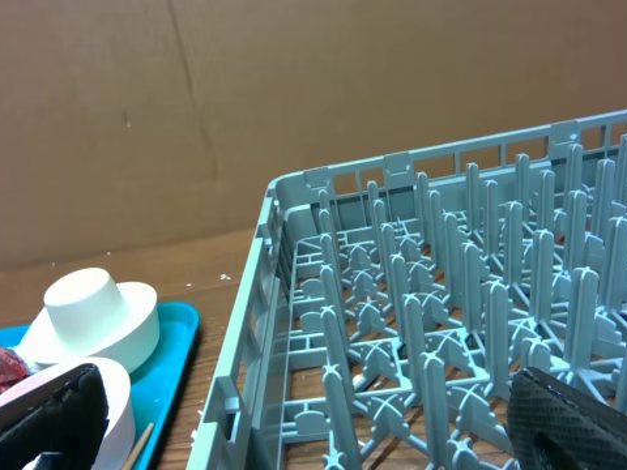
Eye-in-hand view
From the camera, how far is the surface at (184, 407)?
341 millimeters

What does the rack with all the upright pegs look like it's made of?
It seems to be made of molded plastic.

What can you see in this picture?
A grey-blue rack with rows of upright pegs sits on a brown wooden-looking surface, next to a blue tray holding white dishes, with dark gripper fingers at the lower edges.

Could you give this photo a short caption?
Empty dish rack beside a loaded tray

